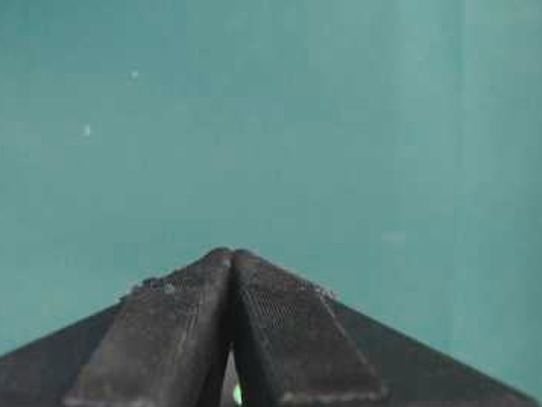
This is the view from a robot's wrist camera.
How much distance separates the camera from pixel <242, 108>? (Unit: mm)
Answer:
402 mm
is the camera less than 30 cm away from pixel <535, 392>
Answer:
no
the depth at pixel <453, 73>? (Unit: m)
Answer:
0.402 m
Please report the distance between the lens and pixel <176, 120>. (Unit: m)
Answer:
0.402 m
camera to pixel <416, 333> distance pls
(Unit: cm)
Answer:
42.6 cm
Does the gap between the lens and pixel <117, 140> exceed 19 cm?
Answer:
yes
